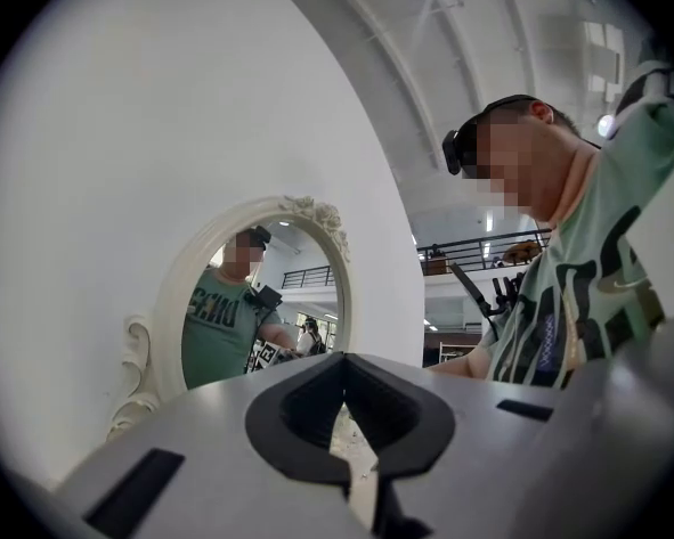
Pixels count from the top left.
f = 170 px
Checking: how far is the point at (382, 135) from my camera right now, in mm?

3742 millimeters

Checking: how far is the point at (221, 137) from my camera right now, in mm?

297 millimeters

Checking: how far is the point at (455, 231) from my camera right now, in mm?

5028 millimeters

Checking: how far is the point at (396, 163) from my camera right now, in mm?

4383 millimeters

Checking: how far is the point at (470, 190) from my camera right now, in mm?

4107 millimeters

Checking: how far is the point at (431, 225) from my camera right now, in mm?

5196 millimeters

